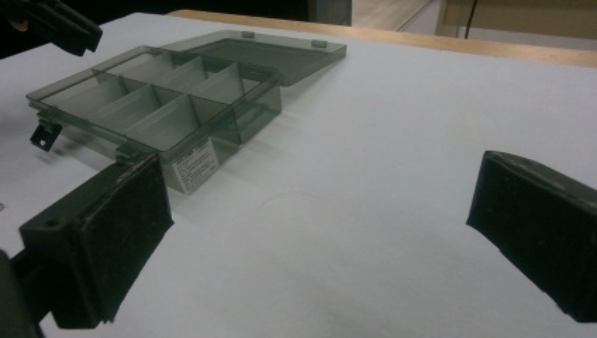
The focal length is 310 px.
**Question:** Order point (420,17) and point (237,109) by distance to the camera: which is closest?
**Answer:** Point (237,109).

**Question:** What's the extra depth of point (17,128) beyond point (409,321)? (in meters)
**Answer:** 0.175 meters.

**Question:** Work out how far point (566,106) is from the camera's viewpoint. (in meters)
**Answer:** 0.259 meters.

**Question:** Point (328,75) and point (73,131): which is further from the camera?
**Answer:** Point (328,75).

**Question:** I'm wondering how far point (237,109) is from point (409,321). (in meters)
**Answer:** 0.179 meters.

